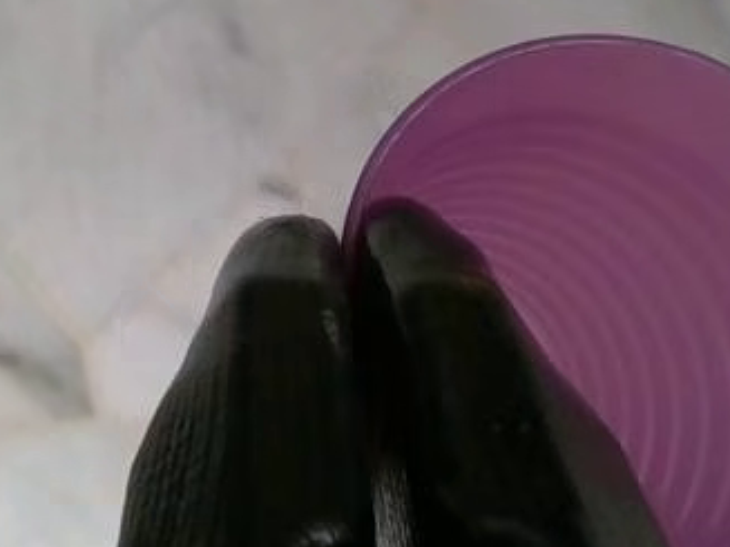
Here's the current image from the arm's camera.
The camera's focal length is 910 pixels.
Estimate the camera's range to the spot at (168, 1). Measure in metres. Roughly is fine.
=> ~0.75m
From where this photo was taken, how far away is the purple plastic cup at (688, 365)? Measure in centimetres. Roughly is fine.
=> ~13cm
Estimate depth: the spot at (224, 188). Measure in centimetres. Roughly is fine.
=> ~73cm
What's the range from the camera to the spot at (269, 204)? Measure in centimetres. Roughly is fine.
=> ~72cm
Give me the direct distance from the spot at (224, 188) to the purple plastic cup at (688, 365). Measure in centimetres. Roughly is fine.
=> ~62cm
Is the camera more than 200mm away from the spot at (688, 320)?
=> no
